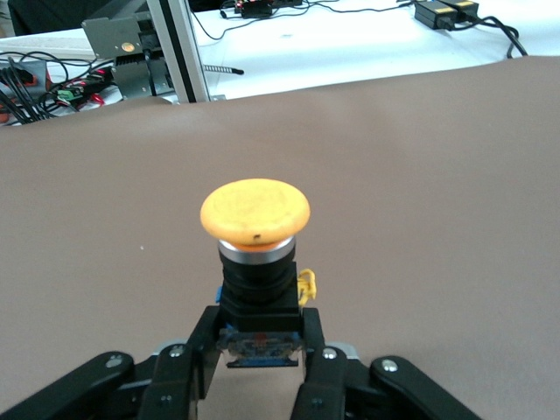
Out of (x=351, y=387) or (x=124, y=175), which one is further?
(x=124, y=175)

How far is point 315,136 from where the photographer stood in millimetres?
396

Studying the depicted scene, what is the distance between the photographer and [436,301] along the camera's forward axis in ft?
0.745

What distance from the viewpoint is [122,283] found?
0.265 metres

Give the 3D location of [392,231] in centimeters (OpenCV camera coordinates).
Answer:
(9.0, 1.4, 27.7)

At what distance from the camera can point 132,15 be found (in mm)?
492

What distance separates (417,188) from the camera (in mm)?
312

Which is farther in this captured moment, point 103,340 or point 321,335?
point 103,340

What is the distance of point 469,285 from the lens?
23.3 centimetres

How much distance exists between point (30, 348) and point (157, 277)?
0.305 feet

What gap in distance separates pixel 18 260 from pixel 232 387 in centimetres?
23.3

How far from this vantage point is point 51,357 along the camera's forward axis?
22.5 cm

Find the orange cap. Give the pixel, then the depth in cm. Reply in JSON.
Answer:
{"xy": [255, 211], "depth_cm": 11.2}

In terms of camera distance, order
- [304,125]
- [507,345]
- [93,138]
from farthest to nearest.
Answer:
[93,138] > [304,125] > [507,345]

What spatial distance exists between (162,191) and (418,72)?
42.6 centimetres

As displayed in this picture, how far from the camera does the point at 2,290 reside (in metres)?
0.273

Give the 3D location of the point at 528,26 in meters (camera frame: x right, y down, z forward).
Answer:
(0.455, -0.347, 0.625)

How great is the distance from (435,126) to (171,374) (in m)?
0.385
